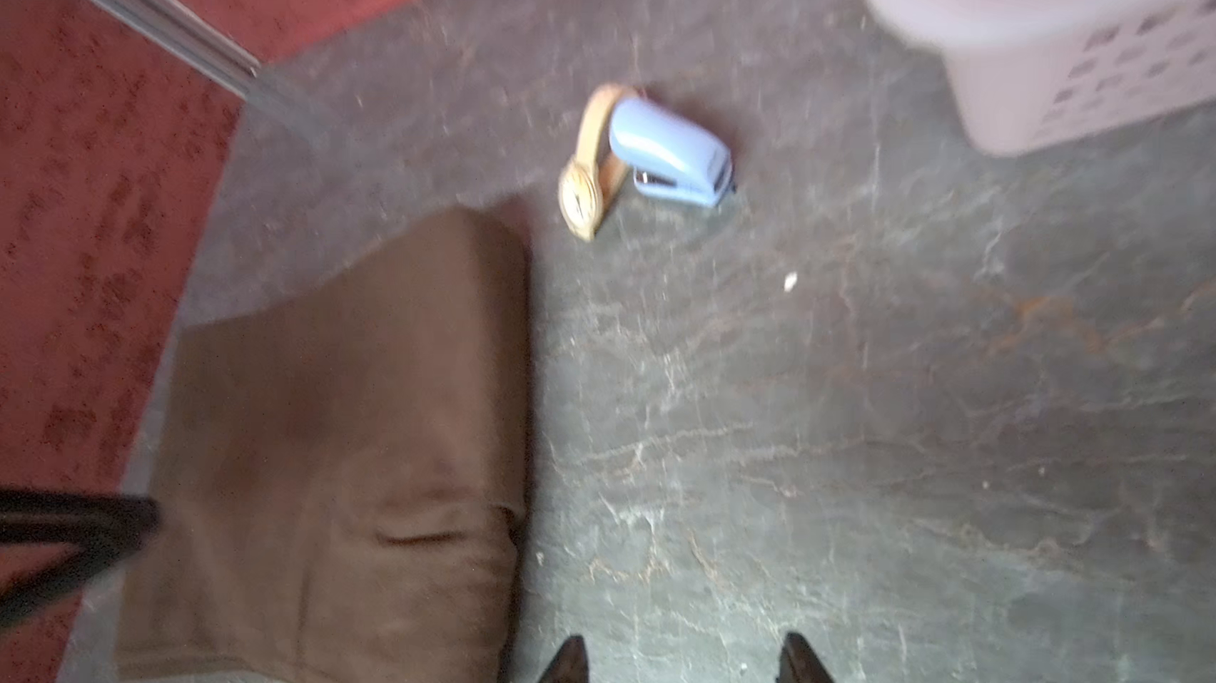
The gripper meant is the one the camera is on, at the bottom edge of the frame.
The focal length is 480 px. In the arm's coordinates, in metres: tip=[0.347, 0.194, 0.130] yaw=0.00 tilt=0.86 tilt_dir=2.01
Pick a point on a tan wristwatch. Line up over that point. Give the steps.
Tan wristwatch: pixel (591, 180)
Where the gripper would land: (799, 605)
Offset right in the picture ≈ -0.090 m
Offset up in the picture ≈ 0.201 m
Picture right, in the arm's axes = (cos(yaw), sin(yaw)) = (cos(0.00), sin(0.00)) = (1.000, 0.000)
Picture up, in the arm's axes = (-sin(yaw), cos(yaw)) = (0.000, 1.000)
Move = offset right · picture right + offset up · picture up = -0.090 · (1.000, 0.000) + 0.201 · (0.000, 1.000) = (-0.090, 0.201) m
Target = tip + move = (0.347, 0.194) + (-0.090, 0.201) = (0.257, 0.395) m
Length of the move = √((-0.090)² + 0.201²) = 0.220 m
Lined up already (within 0.02 m)? 0.220 ≥ 0.02, so no
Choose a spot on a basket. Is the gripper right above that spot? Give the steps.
Basket: pixel (1072, 55)
Where the gripper would land: (799, 605)
Offset right in the picture ≈ 0.099 m
Offset up in the picture ≈ 0.138 m
Picture right, in the arm's axes = (cos(yaw), sin(yaw)) = (cos(0.00), sin(0.00)) = (1.000, 0.000)
Picture up, in the arm's axes = (-sin(yaw), cos(yaw)) = (0.000, 1.000)
Move = offset right · picture right + offset up · picture up = 0.099 · (1.000, 0.000) + 0.138 · (0.000, 1.000) = (0.099, 0.138) m
Target = tip + move = (0.347, 0.194) + (0.099, 0.138) = (0.446, 0.332) m
Length of the move = √(0.099² + 0.138²) = 0.170 m
Lined up (within 0.02 m)? 0.170 ≥ 0.02, so no
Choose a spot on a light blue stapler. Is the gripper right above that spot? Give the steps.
Light blue stapler: pixel (677, 160)
Where the gripper would land: (799, 605)
Offset right in the picture ≈ -0.035 m
Offset up in the picture ≈ 0.187 m
Picture right, in the arm's axes = (cos(yaw), sin(yaw)) = (cos(0.00), sin(0.00)) = (1.000, 0.000)
Picture up, in the arm's axes = (-sin(yaw), cos(yaw)) = (0.000, 1.000)
Move = offset right · picture right + offset up · picture up = -0.035 · (1.000, 0.000) + 0.187 · (0.000, 1.000) = (-0.035, 0.187) m
Target = tip + move = (0.347, 0.194) + (-0.035, 0.187) = (0.312, 0.381) m
Length of the move = √((-0.035)² + 0.187²) = 0.190 m
Lined up (within 0.02 m)? 0.190 ≥ 0.02, so no
